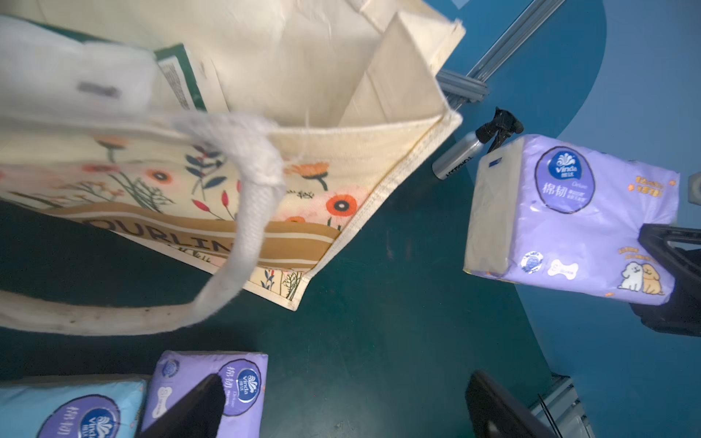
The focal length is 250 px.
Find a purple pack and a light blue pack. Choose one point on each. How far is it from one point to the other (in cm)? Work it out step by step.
Purple pack: at (563, 203), depth ≈ 17.8 cm
Light blue pack: at (79, 406), depth ≈ 18.3 cm
Gap in the image plane ≈ 38.7 cm
Depth gap = 18.3 - 17.8 = 0.5 cm
Distance = sqrt(gap in the image plane^2 + depth gap^2) = sqrt(38.7^2 + 0.5^2) = 38.7 cm
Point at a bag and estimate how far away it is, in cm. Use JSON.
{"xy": [334, 70], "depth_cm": 21.9}
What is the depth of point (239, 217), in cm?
9.4
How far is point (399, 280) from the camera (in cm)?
42.4
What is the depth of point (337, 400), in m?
0.321
